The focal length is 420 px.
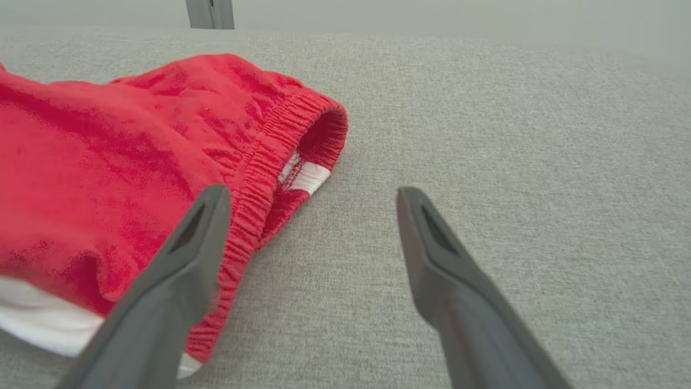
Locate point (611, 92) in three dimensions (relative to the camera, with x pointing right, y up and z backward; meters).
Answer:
(0.194, 0.075, -0.324)

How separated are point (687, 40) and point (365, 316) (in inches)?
30.95

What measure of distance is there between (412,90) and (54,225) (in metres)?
0.23

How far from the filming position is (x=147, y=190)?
156 millimetres

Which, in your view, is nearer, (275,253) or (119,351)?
(119,351)

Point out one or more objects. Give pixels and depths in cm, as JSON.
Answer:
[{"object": "elastic waistband", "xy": [290, 147], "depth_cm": 18.0}]

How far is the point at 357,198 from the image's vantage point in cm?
21.5

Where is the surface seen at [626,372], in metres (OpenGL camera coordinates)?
(0.102, -0.065, -0.169)

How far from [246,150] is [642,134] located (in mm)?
255

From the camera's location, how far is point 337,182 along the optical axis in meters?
0.22

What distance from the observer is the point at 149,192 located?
0.510ft

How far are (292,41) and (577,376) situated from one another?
0.995 feet

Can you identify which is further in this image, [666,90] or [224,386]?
[666,90]

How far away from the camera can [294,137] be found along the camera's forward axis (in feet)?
0.60

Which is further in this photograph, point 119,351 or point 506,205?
point 506,205

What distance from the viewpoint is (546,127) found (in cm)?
27.7

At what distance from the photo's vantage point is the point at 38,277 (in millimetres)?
129

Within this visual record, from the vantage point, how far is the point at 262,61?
318mm
